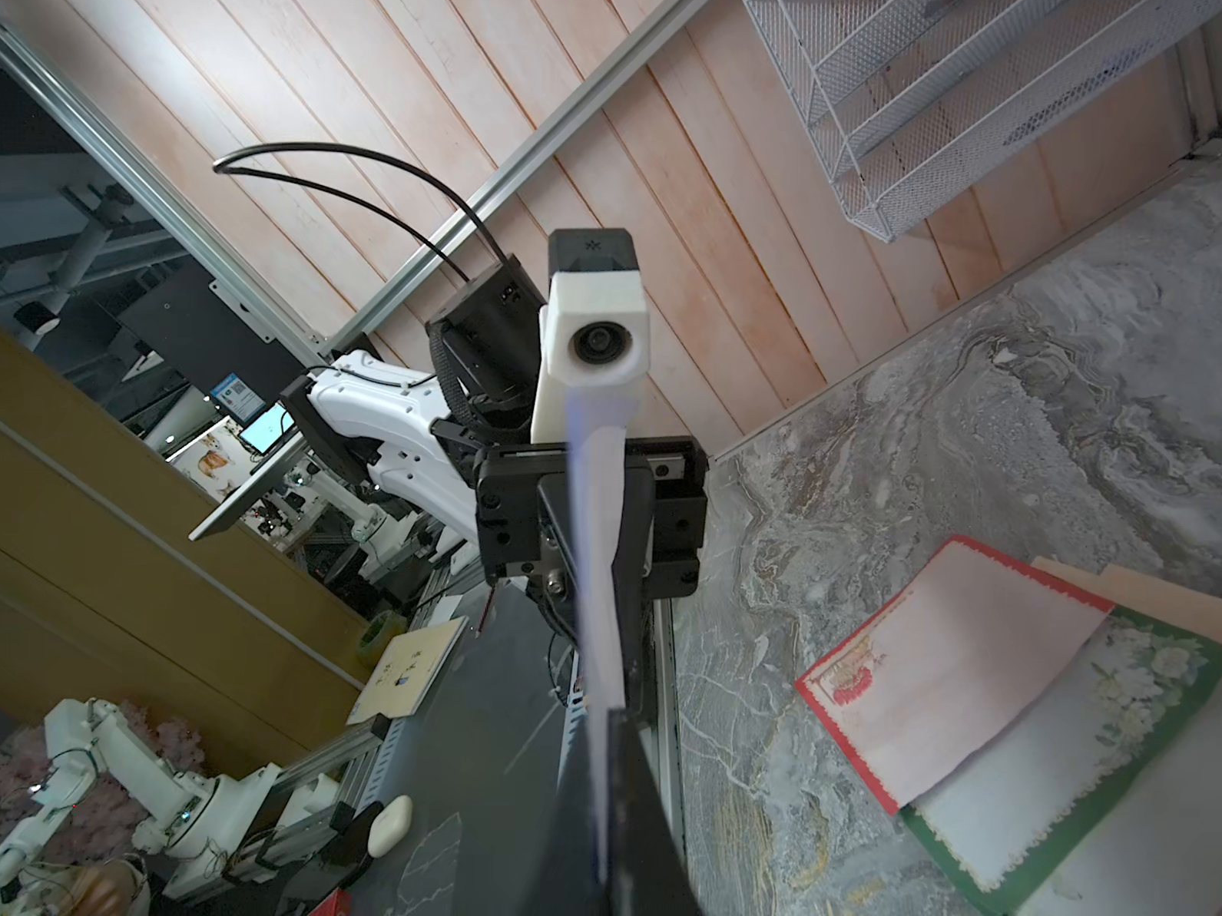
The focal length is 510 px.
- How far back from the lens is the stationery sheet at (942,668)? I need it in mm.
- 351 millimetres or so.
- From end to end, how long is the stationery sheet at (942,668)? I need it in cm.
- close to 17.7 centimetres
